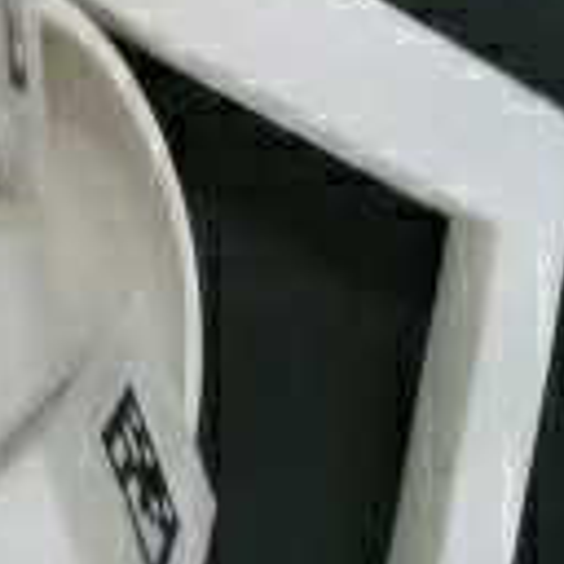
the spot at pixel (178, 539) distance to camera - 13.9 centimetres
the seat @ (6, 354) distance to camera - 18.2 centimetres
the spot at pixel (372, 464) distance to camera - 21.3 centimetres
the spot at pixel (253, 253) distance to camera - 20.2 centimetres
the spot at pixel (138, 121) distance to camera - 16.5 centimetres
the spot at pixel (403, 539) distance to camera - 20.8 centimetres
